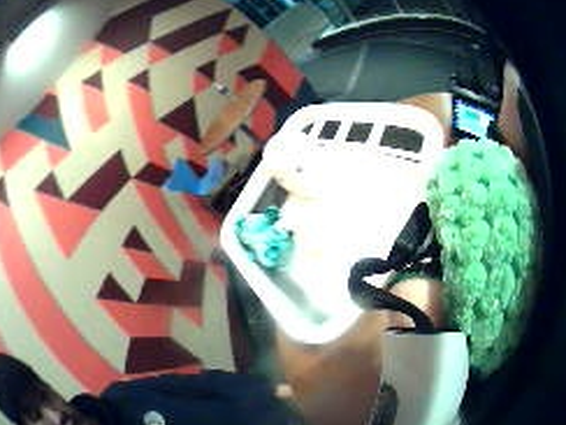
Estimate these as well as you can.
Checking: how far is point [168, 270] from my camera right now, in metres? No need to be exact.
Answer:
Point [168, 270] sits about 1.32 metres away.
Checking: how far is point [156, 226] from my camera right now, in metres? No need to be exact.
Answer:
It's about 1.48 metres away.
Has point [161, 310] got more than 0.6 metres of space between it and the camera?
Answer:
Yes
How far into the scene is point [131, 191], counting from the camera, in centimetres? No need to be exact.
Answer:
I'd say 140 centimetres.
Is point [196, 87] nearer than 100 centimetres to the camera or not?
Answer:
No
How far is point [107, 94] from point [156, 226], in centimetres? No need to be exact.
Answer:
They're about 156 centimetres apart.
